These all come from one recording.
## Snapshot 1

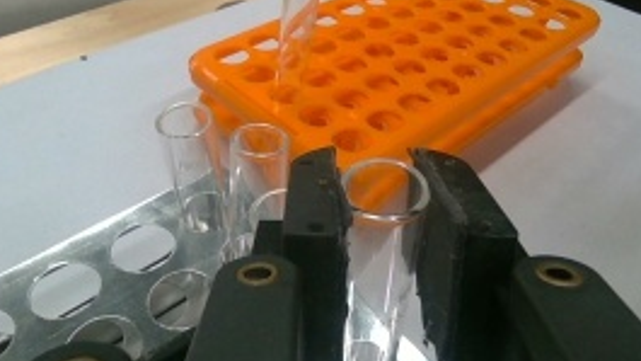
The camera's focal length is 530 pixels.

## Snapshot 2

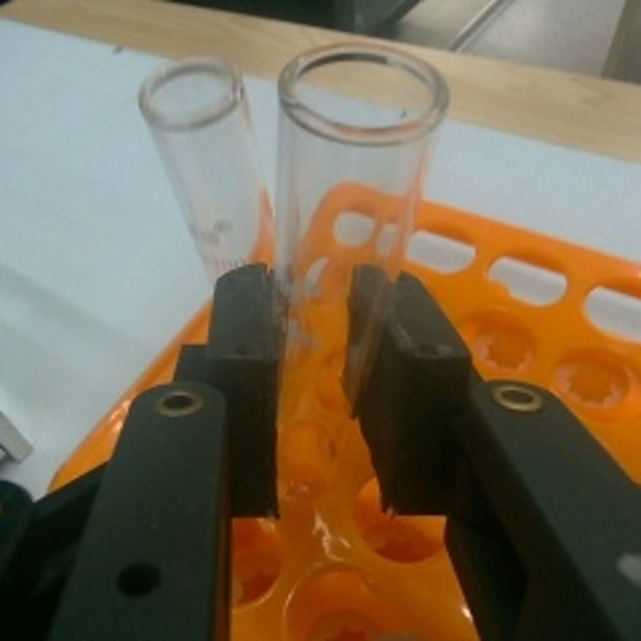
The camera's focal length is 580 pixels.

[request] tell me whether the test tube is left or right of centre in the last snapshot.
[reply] left
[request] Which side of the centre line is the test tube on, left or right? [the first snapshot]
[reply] left
